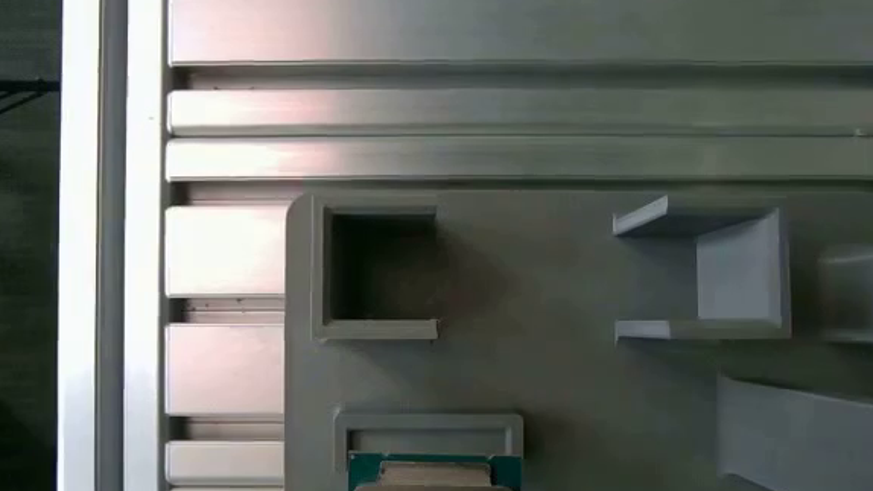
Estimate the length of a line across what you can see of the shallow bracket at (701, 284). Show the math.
True span ≈ 3.8 cm
Edges: (700, 199), (702, 339)
Apparent span = √((702 - 700)² + (339 - 199)²) = 140 px
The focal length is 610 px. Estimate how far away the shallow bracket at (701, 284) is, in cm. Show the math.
Distance from the camera = focal length · true span / apparent span = 610 · 3.8 / 140 = 16.6 cm
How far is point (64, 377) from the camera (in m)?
0.204
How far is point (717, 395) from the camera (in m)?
0.196
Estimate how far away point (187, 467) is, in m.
0.203
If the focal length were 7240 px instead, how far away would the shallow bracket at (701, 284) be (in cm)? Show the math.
Distance from the camera = focal length · true span / apparent span = 7240 · 3.8 / 140 = 196.5 cm
